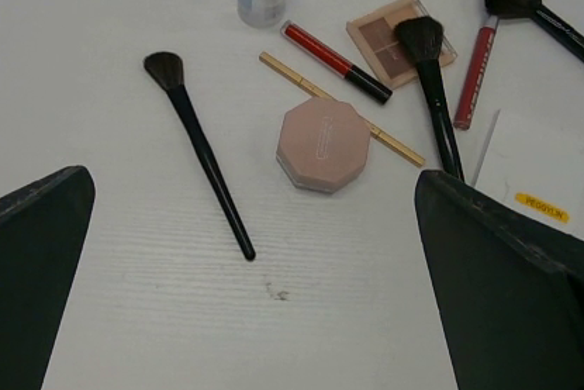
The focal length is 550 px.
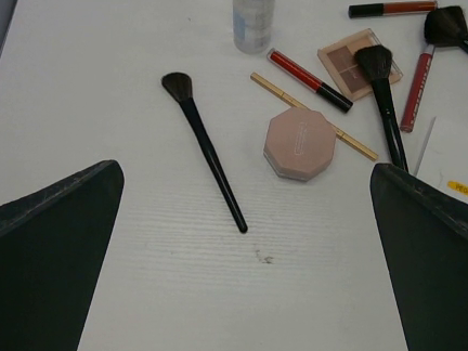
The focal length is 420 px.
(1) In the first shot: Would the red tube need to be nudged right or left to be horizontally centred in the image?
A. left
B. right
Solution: A
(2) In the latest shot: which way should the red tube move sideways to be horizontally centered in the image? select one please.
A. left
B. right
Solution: A
